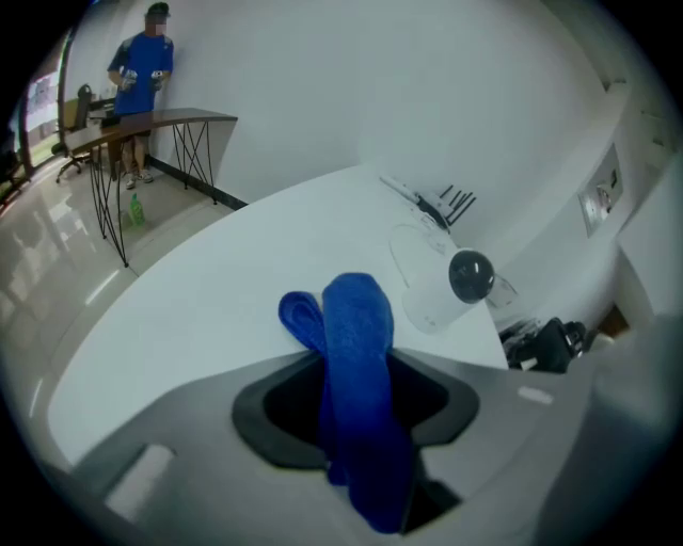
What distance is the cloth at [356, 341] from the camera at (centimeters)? 9.5cm
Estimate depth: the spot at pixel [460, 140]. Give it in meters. 0.632m
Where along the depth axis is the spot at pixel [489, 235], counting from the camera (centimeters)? 91.9cm
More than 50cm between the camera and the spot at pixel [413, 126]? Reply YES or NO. YES
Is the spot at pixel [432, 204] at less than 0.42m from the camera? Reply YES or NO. NO
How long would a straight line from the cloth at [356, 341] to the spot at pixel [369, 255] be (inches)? 6.9in
